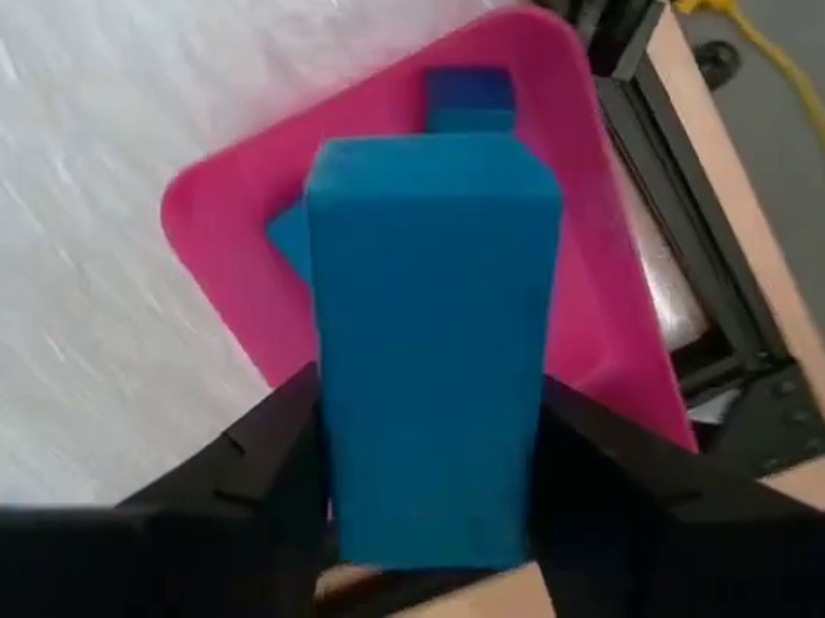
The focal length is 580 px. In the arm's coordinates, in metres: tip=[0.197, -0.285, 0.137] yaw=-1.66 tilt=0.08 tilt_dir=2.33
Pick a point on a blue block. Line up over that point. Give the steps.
Blue block: pixel (429, 337)
Spot straight below the gripper: (410, 393)
Offset right in the picture ~ 0.001 m
Offset up in the picture ~ 0.025 m
Picture right, in the arm's axes = (cos(yaw), sin(yaw)) = (cos(-1.66), sin(-1.66)) = (-0.089, -0.996)
Picture up, in the arm's axes = (-sin(yaw), cos(yaw)) = (0.996, -0.089)
Move = offset right * picture right + offset up * picture up = 0.001 * (-0.089, -0.996) + 0.025 * (0.996, -0.089) = (0.025, -0.003) m
Target = tip + move = (0.197, -0.285) + (0.025, -0.003) = (0.222, -0.288) m
Distance to move = sqrt(0.025**2 + (-0.003)**2) = 0.025 m
Lined up to begin with (within 0.02 m)? 0.025 >= 0.02, so no
